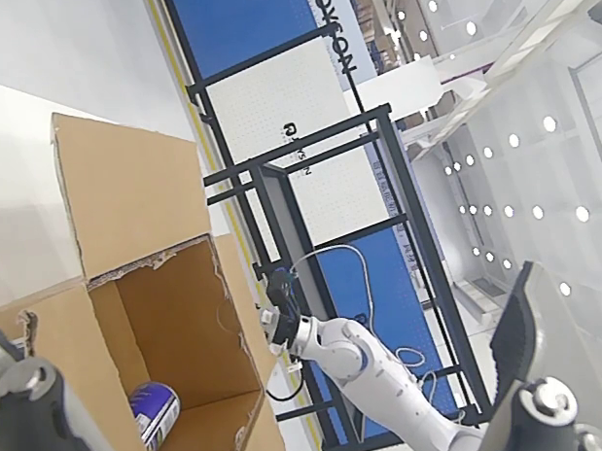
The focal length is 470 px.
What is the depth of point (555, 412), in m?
0.079
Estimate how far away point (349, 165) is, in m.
3.286
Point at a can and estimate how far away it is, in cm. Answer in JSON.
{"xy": [153, 410], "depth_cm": 53.0}
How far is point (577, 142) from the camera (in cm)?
527.1
